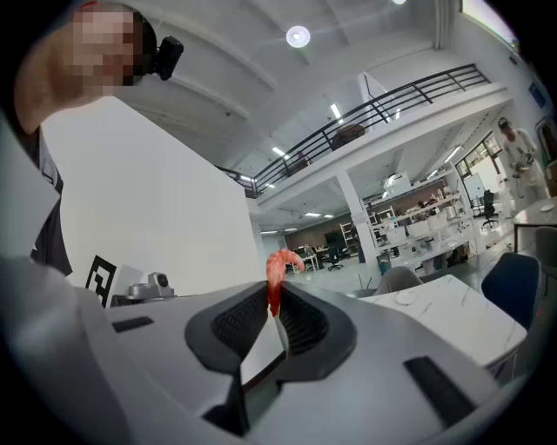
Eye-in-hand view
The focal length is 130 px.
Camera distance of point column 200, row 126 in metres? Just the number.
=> 3.51
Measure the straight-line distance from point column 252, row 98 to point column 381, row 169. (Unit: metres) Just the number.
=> 4.21
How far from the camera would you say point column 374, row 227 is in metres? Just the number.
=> 2.07
